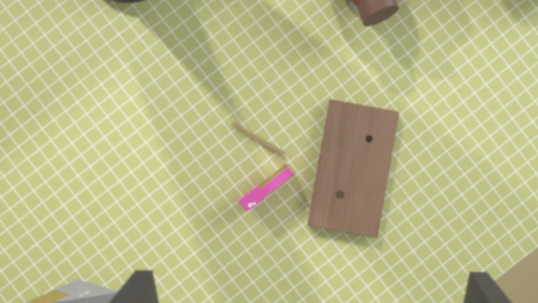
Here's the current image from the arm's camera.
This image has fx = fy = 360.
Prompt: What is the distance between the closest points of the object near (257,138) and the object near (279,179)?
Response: 0.008 meters

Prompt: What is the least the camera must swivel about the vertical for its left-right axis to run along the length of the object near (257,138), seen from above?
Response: 31°

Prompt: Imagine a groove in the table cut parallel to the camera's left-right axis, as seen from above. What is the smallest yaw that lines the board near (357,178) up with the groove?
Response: 80°

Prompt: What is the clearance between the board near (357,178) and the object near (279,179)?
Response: 0.018 meters

